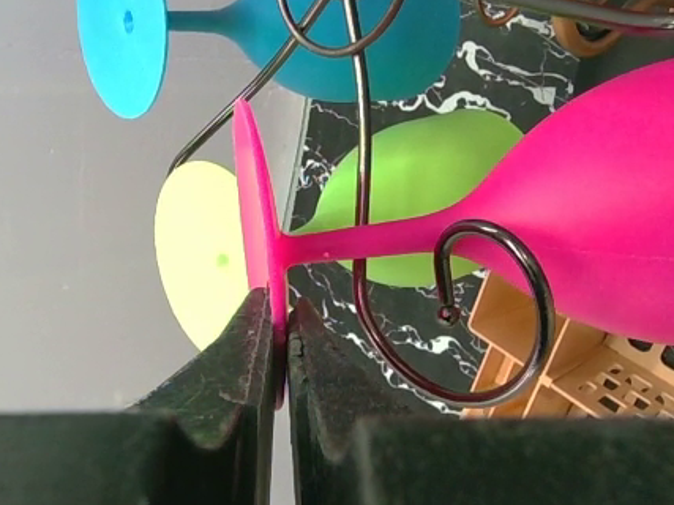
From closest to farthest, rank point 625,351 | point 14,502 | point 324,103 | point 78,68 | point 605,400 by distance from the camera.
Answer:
point 14,502 < point 605,400 < point 625,351 < point 78,68 < point 324,103

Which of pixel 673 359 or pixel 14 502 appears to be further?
pixel 673 359

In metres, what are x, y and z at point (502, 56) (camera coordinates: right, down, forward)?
(0.130, -0.155, 0.491)

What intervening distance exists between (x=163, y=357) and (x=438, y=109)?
43.5 centimetres

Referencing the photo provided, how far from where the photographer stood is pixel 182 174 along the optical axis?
0.211 m

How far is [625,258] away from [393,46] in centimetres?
18.0

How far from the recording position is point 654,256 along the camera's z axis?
0.142 metres

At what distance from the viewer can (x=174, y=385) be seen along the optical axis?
0.088 m

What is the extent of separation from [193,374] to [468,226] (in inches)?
3.12

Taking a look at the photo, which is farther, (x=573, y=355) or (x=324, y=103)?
(x=324, y=103)

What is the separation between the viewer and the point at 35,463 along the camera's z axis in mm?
31

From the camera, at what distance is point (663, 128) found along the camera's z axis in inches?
5.61

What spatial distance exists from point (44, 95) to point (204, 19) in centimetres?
32.6

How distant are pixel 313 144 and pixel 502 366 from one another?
0.306 metres

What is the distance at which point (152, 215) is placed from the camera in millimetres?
636

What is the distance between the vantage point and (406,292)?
612 mm

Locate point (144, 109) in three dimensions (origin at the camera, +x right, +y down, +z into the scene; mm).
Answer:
(-74, -55, 232)

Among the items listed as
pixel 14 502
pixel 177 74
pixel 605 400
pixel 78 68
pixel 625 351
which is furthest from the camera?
pixel 177 74

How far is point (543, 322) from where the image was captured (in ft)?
0.441

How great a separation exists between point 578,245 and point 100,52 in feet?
0.668

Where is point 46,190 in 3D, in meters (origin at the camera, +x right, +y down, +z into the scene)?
(-0.267, -0.057, 0.549)

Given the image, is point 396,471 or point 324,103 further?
point 324,103

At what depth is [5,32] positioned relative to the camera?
18.41 inches
